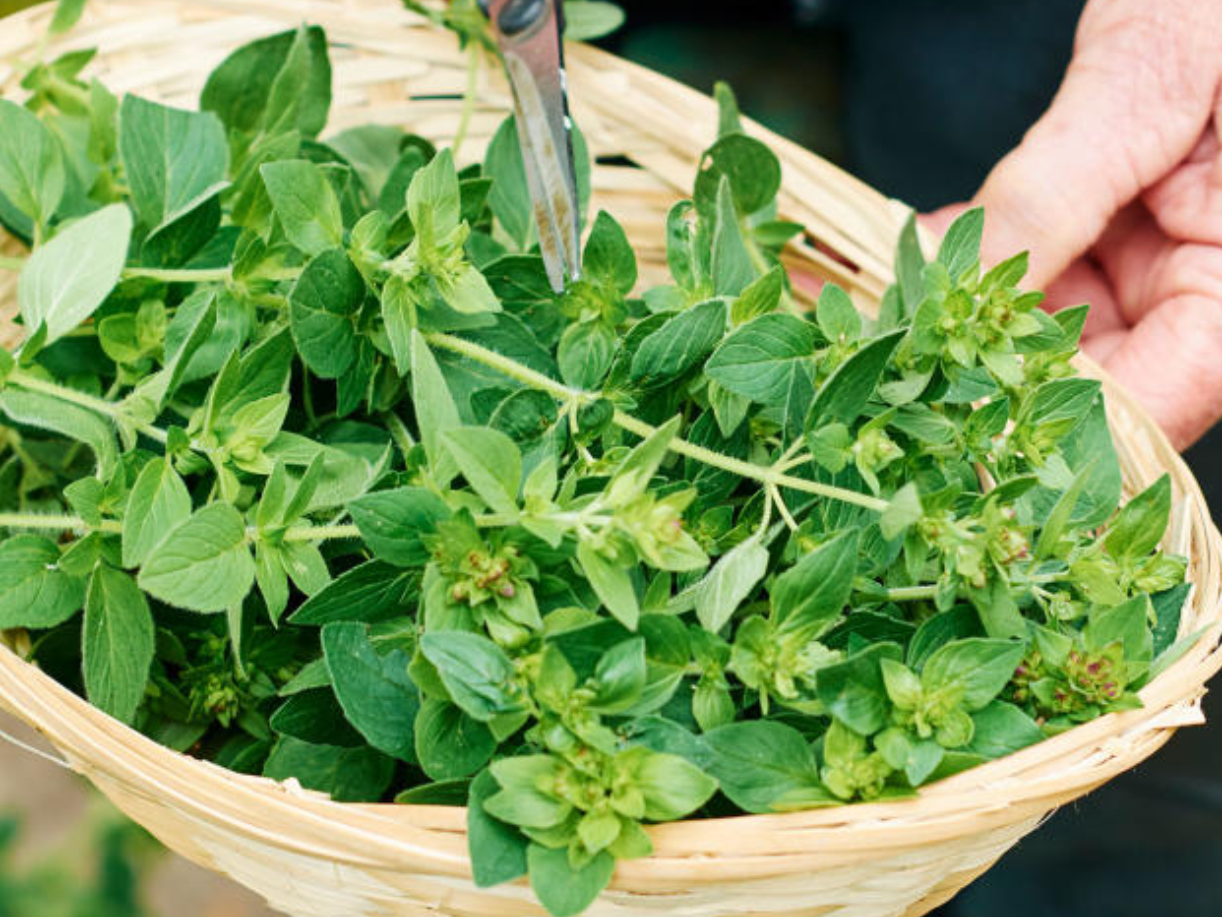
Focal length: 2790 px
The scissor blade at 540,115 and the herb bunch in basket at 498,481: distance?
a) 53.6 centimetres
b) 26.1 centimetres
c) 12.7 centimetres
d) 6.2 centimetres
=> c
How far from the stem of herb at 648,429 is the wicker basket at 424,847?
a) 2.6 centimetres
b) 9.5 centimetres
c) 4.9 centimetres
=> b
